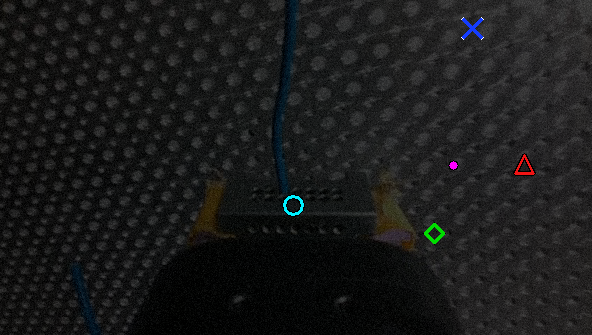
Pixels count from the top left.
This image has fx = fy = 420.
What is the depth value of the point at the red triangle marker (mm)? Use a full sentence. Along the camera's viewing axis, the point at the red triangle marker is 266 millimeters out.
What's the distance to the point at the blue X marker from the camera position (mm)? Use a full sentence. Measured from the camera, the point at the blue X marker is 245 millimeters away.
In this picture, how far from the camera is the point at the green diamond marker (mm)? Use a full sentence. The range from the camera to the point at the green diamond marker is 297 millimeters.
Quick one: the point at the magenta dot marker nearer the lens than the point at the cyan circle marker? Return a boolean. false
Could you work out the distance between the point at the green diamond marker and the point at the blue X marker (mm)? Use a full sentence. The vector from the point at the green diamond marker to the point at the blue X marker has a length of 138 millimeters.
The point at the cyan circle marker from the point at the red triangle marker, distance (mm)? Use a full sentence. From the point at the cyan circle marker to the point at the red triangle marker it is 210 millimeters.
